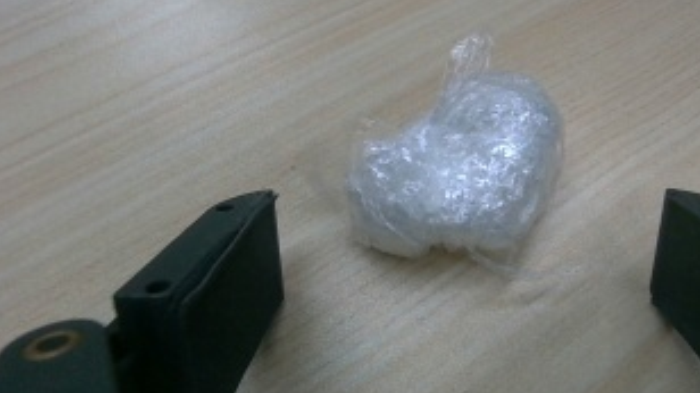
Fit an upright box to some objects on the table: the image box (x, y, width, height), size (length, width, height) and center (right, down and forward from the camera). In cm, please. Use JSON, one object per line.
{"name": "clear plastic wrap bundle", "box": [348, 34, 213, 223], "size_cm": [6.8, 3.7, 2.2], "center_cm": [2.9, -1.5, 10.6]}

